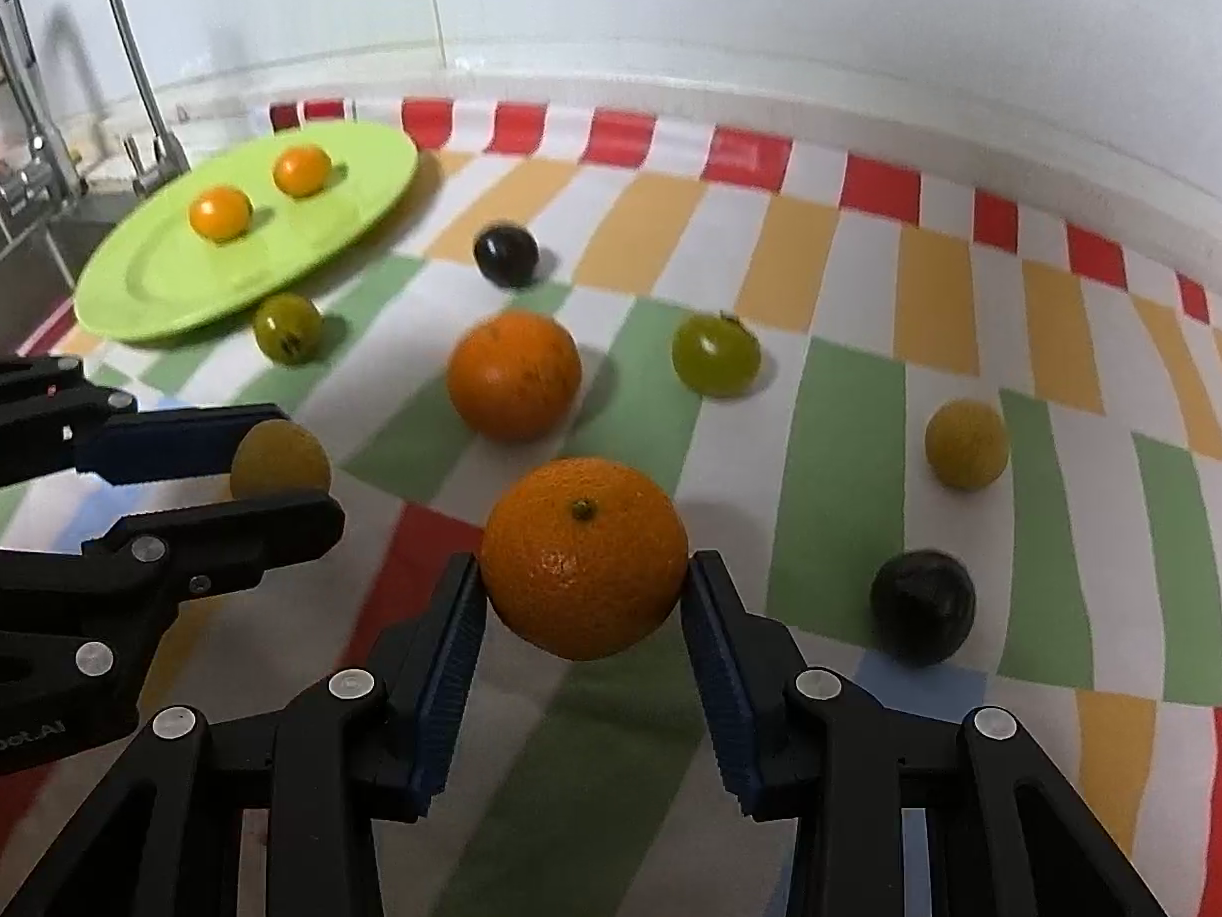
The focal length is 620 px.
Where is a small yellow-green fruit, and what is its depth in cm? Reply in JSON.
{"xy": [965, 438], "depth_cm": 16.0}
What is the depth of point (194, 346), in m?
0.246
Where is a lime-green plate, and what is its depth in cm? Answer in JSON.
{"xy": [154, 280], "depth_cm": 28.5}
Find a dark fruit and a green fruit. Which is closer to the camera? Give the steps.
Dark fruit: pixel (921, 596), depth ≈ 12.7 cm
Green fruit: pixel (715, 352), depth ≈ 19.1 cm
Depths: 12.7 < 19.1
Closer: dark fruit
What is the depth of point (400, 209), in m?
0.311
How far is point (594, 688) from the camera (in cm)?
14.1
